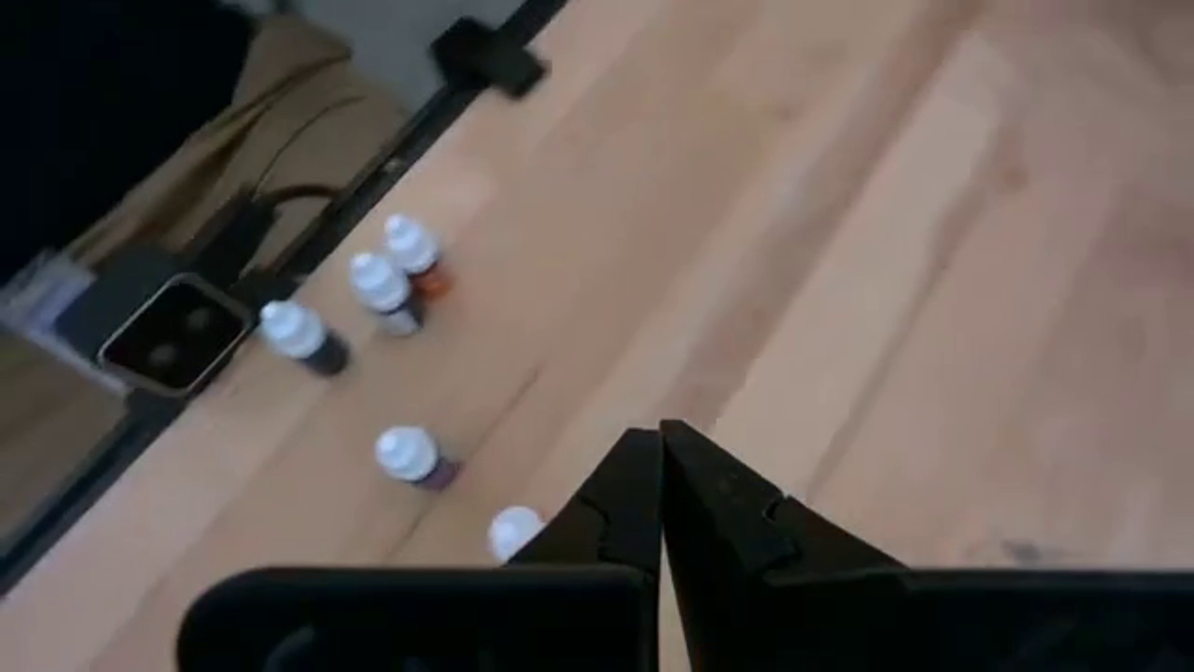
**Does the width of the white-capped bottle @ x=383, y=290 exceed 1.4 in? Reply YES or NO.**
NO

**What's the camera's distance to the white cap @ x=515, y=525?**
approx. 7 in

